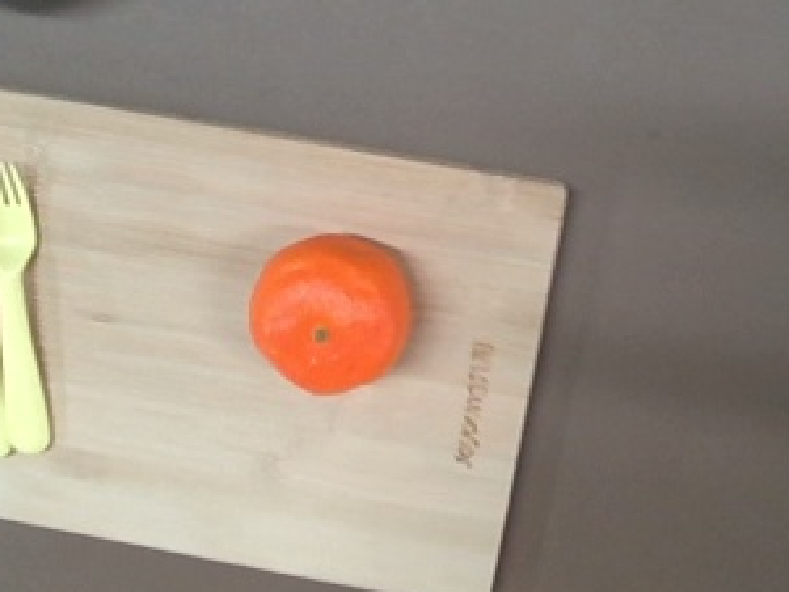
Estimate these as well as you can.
By true physical size, the smaller of the orange at pixel column 331, row 294 and the cutting board at pixel column 192, row 451 is the orange.
To reach the cutting board at pixel column 192, row 451, the orange at pixel column 331, row 294 would have to move horizontally in the image, toward the left.
Toward the orange at pixel column 331, row 294, the cutting board at pixel column 192, row 451 must move in the image in this vertical direction: up.
